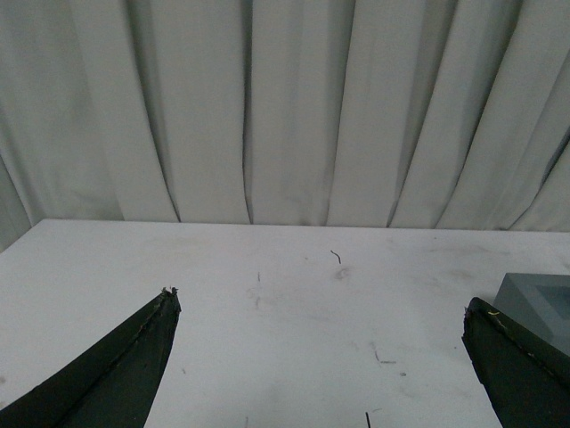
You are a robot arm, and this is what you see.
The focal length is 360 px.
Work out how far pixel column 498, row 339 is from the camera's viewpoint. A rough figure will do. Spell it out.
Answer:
Eight centimetres
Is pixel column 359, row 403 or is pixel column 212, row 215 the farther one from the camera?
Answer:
Pixel column 212, row 215
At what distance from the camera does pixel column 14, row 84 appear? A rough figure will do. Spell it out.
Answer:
Forty-eight centimetres
